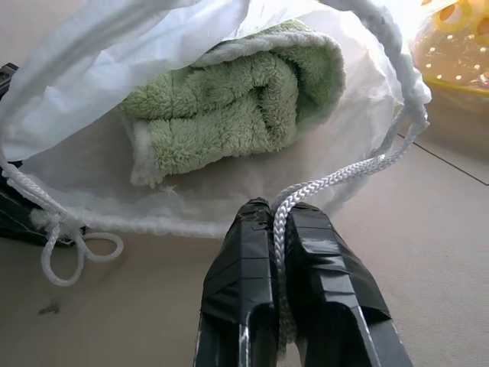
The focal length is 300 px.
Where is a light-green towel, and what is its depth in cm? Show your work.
Location: (243, 101)
Edge pixels: (214, 48), (248, 153)
Size in the image = √((248 − 214)² + (153 − 48)²) = 110 px
Actual size ≈ 5.5 cm
Distance from the camera = focal length × actual size / size in the image = 300 × 5.5 / 110 = 15.0 cm
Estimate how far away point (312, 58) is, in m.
0.147
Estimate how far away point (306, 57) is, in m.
0.147
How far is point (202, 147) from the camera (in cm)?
15.3
